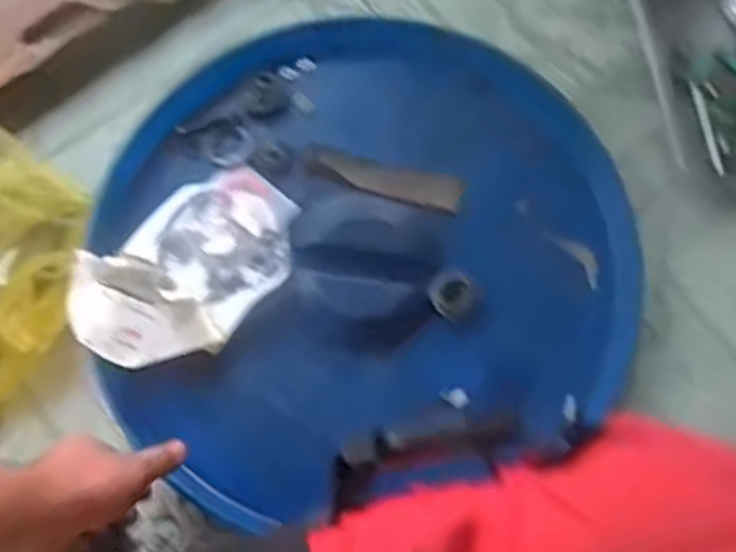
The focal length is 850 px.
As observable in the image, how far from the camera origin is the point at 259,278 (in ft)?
2.321

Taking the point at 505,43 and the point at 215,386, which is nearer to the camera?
the point at 215,386

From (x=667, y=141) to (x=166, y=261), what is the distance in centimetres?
44.9

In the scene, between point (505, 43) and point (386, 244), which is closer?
point (386, 244)

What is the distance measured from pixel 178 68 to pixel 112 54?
0.062 m

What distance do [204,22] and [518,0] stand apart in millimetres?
299

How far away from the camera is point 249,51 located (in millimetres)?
762

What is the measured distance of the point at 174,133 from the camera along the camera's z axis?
752mm

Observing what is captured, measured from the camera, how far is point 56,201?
0.735 metres

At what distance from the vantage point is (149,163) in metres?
0.750

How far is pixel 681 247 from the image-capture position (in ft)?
2.482

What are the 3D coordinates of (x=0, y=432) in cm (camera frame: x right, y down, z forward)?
(-29.8, 12.7, 69.7)

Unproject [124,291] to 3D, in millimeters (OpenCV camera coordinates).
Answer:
(-194, 12, 683)

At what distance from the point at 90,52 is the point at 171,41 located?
2.88 inches

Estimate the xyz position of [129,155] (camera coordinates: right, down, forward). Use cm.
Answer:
(-20.7, -10.4, 74.3)

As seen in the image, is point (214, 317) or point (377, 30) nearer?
point (214, 317)

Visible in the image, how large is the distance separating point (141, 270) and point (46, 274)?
0.286ft

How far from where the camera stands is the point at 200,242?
0.718m

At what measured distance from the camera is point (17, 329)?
27.32 inches

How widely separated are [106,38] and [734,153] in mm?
576

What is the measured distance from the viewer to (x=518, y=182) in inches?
29.82
